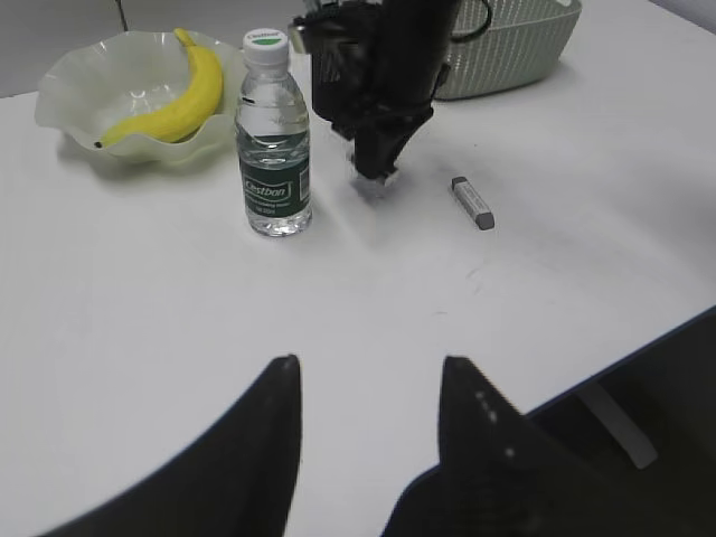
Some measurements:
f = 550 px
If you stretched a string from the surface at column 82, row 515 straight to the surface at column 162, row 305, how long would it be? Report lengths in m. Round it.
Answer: It comes to 0.15 m.
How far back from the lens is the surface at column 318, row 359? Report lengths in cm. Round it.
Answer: Estimated at 40 cm.
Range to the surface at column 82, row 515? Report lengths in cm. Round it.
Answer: I'd estimate 32 cm.
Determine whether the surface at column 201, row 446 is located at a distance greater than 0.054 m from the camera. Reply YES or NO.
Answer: YES.
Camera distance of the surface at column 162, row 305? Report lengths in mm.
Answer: It's about 430 mm away.
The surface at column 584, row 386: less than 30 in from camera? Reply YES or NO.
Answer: YES.
